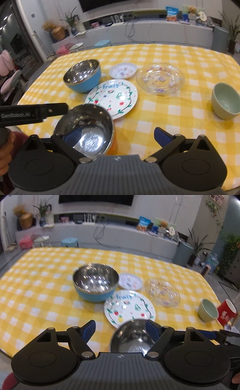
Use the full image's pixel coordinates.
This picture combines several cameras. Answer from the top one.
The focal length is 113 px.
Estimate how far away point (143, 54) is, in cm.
46.1
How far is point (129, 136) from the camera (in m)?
0.239
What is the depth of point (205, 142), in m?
0.067
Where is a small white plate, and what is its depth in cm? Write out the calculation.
Pixel: (123, 70)
Opposite edges: (108, 70), (136, 70)
Apparent size = 136 − 108 = 28 px
Real size ≈ 10.0 cm
Depth = focal length × real size / apparent size = 113 × 10.0 / 28 = 40.4 cm
